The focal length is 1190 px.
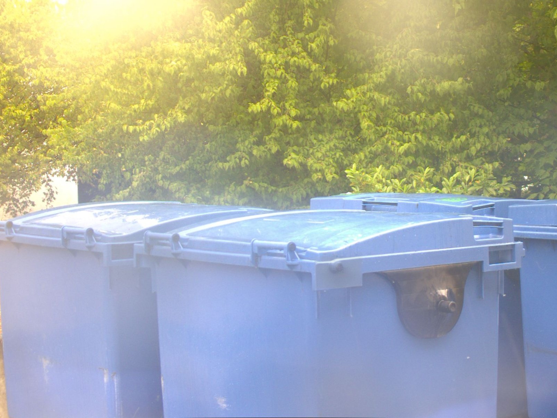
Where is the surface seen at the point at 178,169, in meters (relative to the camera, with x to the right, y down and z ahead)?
(-0.92, -0.36, 10.94)

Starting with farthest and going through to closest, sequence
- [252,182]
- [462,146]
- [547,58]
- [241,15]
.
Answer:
[252,182], [547,58], [241,15], [462,146]

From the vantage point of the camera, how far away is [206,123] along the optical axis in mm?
10982

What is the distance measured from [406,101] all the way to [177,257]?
524 centimetres

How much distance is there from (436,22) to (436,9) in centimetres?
17

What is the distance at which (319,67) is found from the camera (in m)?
11.3

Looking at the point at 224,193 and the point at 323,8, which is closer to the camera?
the point at 323,8

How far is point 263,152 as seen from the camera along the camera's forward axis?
1026 centimetres

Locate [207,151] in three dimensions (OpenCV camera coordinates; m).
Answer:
(-0.66, -0.53, 10.98)

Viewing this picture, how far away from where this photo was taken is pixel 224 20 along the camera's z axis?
10.1 m

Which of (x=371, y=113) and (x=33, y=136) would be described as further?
(x=33, y=136)

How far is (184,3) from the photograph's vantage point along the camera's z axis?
10.6m

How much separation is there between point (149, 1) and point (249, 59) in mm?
1649

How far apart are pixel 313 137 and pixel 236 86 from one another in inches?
35.5

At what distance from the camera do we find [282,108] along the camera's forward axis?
9.71 metres

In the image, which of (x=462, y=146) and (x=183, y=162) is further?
(x=183, y=162)

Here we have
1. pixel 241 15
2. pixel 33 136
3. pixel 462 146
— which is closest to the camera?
pixel 462 146

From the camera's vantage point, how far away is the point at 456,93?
923cm

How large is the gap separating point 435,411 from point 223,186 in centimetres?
659

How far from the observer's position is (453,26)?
10.3 meters

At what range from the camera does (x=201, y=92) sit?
417 inches

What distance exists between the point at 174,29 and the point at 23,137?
5275 mm

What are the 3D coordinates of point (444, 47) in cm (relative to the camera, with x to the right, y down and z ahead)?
(140, -135, 1005)
